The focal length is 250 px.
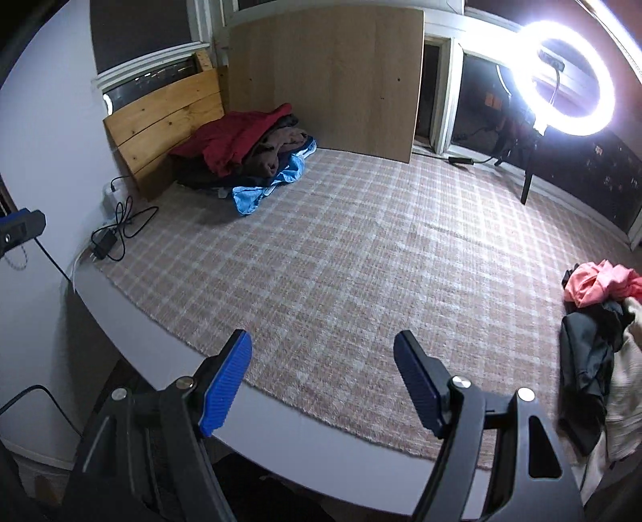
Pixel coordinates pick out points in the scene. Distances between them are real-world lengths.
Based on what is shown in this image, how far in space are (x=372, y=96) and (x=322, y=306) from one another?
0.481m

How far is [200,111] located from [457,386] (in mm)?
788

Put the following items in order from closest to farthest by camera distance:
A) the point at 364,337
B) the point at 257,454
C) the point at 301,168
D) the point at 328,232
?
the point at 257,454 < the point at 364,337 < the point at 328,232 < the point at 301,168

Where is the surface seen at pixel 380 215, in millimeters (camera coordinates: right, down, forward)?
(107, -95, 445)

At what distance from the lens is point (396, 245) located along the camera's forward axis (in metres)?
0.396

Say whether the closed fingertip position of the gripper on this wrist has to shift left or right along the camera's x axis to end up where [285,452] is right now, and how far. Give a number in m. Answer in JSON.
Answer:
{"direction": "left", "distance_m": 0.042}

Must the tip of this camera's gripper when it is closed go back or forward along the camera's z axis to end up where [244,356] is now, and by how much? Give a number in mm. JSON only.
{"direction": "back", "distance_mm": 29}

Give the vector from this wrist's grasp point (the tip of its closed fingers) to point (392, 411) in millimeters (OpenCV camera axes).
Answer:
(78, 127, 112)

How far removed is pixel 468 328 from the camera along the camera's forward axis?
293 mm

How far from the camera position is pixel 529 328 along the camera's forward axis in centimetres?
27.6

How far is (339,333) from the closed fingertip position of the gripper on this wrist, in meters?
0.186

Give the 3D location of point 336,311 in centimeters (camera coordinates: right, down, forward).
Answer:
(1.9, 5.9, 32.8)

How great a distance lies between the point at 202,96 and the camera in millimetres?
529

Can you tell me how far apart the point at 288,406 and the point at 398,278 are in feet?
0.761

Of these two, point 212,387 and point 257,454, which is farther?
point 257,454

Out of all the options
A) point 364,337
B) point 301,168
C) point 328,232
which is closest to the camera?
point 364,337

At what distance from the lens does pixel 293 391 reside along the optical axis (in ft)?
0.869

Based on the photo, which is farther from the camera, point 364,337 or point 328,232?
point 328,232

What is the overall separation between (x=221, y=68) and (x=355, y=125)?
45.8 centimetres

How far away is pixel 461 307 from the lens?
1.033ft

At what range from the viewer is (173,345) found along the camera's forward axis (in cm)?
30.1

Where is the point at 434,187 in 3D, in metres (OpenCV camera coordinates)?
(0.253, -0.180, 0.502)

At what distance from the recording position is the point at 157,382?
0.865 feet

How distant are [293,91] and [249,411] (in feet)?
2.189

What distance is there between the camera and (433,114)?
521mm

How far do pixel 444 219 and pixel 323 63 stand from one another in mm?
455

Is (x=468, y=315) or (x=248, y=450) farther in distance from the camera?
(x=468, y=315)
